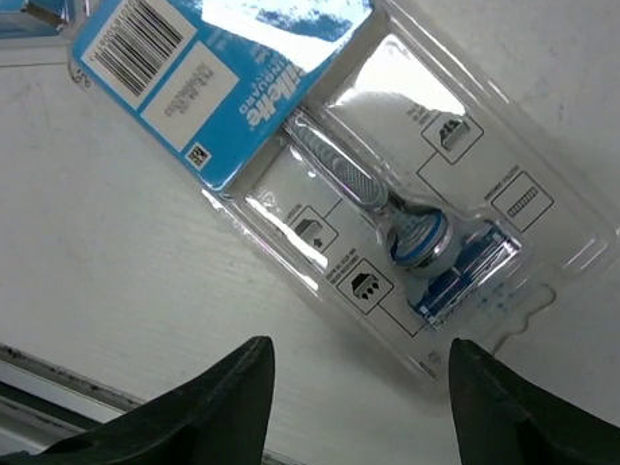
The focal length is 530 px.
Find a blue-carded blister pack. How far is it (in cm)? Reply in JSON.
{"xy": [286, 78], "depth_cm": 17.2}
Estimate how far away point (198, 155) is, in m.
0.18
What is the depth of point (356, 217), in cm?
19.9
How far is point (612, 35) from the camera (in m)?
0.18
